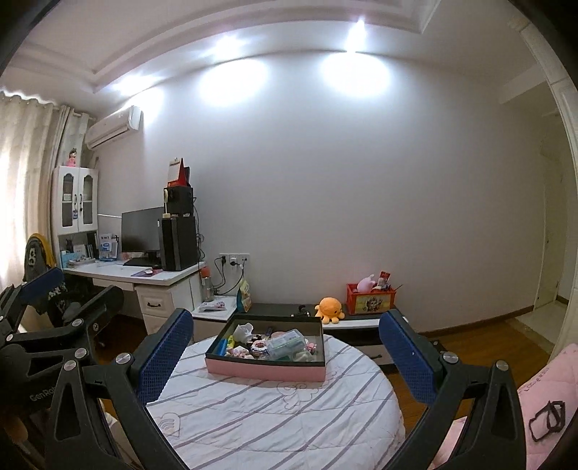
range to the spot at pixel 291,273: 161.7 centimeters
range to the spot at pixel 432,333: 154.8 centimeters
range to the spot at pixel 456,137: 132.5 centimeters
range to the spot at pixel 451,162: 136.9 centimeters
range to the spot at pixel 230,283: 166.0 centimeters
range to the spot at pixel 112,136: 154.0 centimeters
